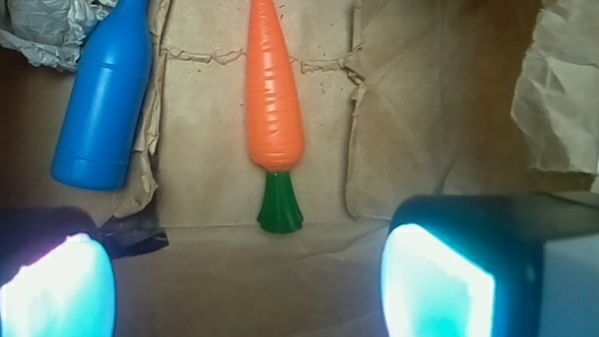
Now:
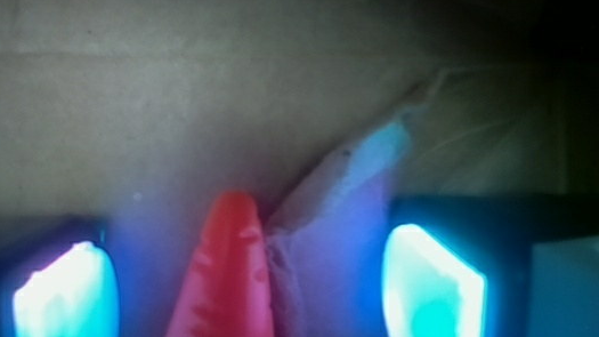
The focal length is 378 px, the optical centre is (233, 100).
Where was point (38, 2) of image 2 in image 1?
out of view
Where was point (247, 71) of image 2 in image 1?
out of view
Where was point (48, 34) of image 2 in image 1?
out of view
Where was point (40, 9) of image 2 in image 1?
out of view
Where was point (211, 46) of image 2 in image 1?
out of view
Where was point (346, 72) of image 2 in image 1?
out of view
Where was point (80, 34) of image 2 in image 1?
out of view
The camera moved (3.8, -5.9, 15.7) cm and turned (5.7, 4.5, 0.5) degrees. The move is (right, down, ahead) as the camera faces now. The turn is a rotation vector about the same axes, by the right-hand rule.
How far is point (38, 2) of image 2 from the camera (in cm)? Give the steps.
Same point in image 1: out of view, so can't triangulate
Depth ≈ 6.0 cm
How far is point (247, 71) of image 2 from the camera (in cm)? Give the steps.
Same point in image 1: out of view, so can't triangulate
Depth ≈ 6.3 cm
